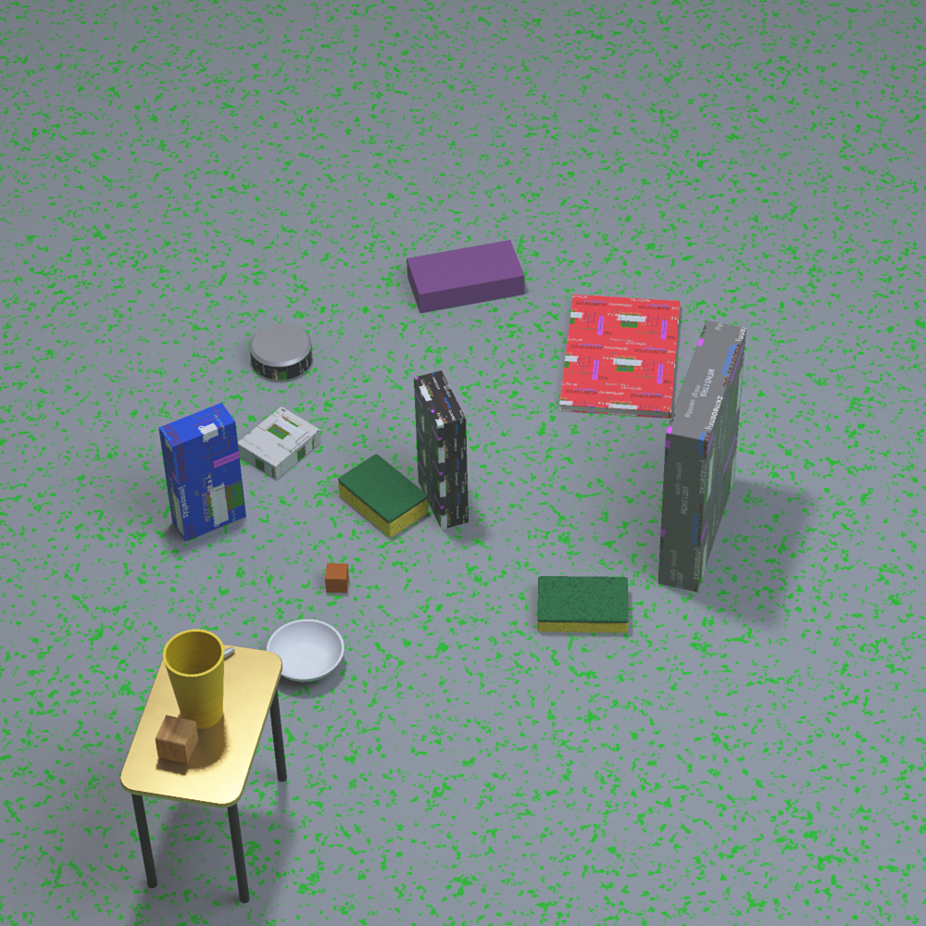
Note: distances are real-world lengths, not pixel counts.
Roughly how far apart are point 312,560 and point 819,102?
117.3cm

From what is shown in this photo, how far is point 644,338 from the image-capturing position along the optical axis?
12.019 feet

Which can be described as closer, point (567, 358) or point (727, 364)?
point (727, 364)

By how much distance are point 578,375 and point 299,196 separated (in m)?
0.560

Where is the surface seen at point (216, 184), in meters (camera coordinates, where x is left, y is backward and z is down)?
(0.364, -3.925, -0.410)

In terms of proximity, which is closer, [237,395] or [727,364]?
[727,364]

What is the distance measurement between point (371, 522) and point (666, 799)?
1.877 ft

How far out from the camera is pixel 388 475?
11.365 ft

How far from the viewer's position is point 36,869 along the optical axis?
3.085 m

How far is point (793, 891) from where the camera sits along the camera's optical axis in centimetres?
304.5

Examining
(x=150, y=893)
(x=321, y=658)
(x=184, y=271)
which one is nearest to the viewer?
(x=150, y=893)

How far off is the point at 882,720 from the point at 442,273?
93.9cm

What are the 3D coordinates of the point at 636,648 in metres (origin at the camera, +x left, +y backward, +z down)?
(-0.215, -3.298, 0.230)

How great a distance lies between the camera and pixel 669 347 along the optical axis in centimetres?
365.0

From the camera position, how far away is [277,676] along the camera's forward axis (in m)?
3.008

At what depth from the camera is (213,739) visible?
294.8cm

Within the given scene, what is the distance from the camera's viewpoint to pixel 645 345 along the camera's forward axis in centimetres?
365.3
